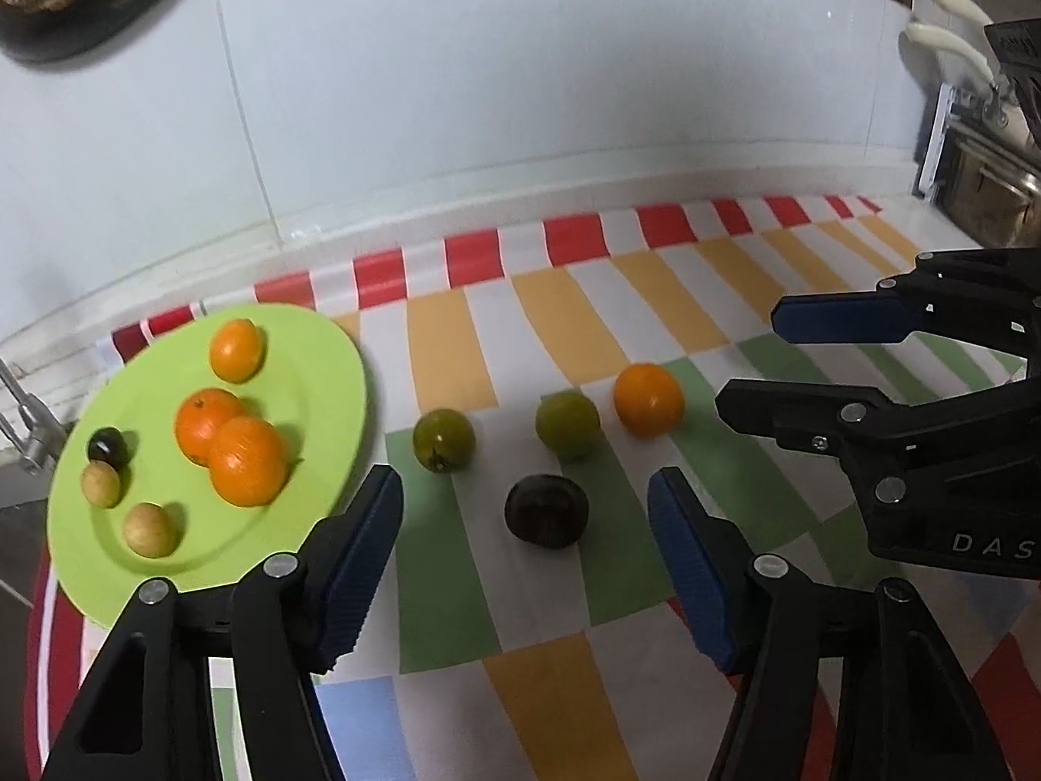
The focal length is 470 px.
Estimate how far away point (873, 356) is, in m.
0.231
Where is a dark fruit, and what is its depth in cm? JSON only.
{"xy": [544, 509], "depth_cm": 15.8}
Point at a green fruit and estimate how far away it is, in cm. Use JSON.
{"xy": [443, 440], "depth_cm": 18.4}
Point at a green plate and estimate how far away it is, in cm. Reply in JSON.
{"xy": [307, 388], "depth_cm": 22.5}
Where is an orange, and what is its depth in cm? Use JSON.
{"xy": [651, 405], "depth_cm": 19.1}
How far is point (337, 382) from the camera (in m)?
0.219
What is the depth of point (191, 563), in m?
0.153
